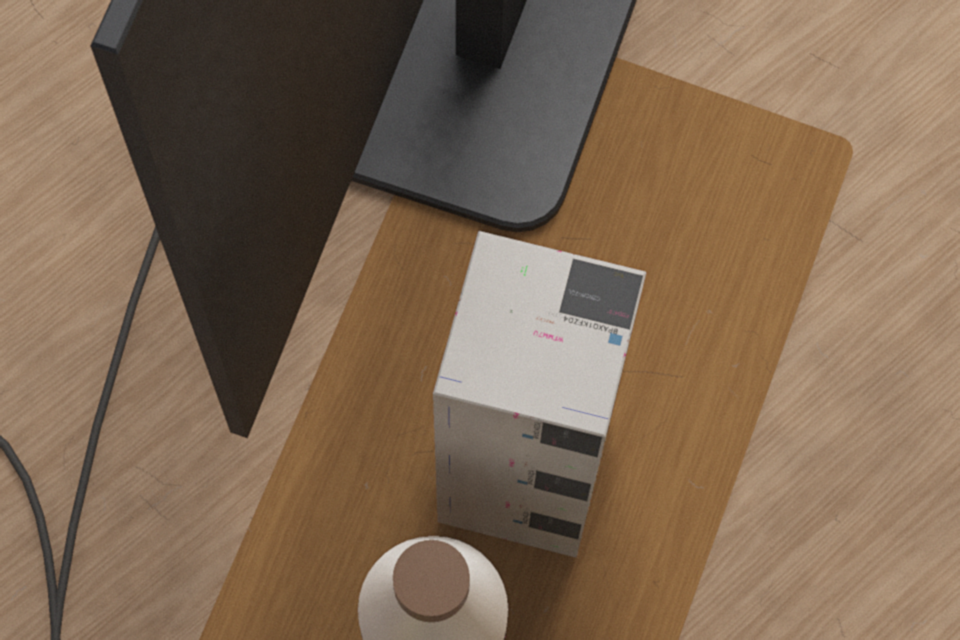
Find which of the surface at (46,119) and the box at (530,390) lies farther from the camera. The surface at (46,119)
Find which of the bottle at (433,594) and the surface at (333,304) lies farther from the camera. The surface at (333,304)
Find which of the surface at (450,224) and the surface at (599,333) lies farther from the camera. The surface at (450,224)
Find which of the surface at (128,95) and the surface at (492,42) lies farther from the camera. The surface at (492,42)
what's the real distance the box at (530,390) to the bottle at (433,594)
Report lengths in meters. 0.089 meters
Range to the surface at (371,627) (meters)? 0.841 meters
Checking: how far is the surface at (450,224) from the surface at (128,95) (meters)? 0.502 meters
